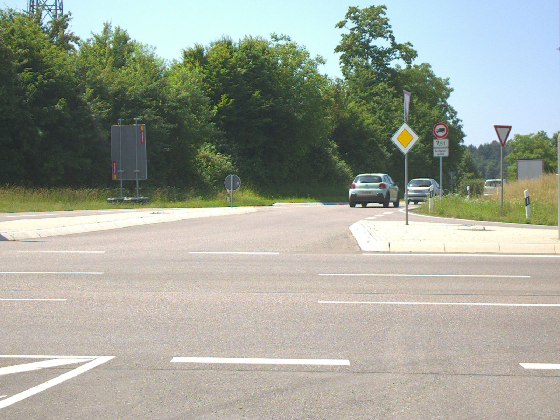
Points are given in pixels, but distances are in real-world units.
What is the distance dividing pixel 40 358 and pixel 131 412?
2.41 m

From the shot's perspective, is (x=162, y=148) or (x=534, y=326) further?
(x=162, y=148)

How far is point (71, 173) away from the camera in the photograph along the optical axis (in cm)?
6320

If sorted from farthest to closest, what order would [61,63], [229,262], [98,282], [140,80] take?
1. [140,80]
2. [61,63]
3. [229,262]
4. [98,282]

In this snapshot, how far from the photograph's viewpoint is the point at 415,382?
9.27 metres

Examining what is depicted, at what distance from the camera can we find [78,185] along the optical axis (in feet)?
210

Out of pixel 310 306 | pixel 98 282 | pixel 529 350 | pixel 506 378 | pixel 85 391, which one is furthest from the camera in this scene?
pixel 98 282

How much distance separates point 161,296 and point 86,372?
17.4 feet

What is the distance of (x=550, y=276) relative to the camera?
17.8 m

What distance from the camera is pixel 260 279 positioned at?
1716cm

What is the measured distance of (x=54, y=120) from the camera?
61870mm

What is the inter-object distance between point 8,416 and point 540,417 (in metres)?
3.51

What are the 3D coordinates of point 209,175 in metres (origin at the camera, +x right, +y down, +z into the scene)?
(-4.45, -2.14, 75.34)

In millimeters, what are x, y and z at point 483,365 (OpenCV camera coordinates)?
(1712, 1300, 10120)

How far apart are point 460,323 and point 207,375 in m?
3.96

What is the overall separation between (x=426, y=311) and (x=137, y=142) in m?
47.5

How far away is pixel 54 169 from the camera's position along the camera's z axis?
62.2m

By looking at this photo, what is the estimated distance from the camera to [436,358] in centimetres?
1034

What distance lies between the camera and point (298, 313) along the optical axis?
1340 centimetres

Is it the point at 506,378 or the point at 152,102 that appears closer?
the point at 506,378

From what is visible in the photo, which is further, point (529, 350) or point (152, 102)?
point (152, 102)

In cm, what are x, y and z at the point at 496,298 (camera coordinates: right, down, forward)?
(271, 110, 1506)

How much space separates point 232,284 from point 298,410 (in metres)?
8.26
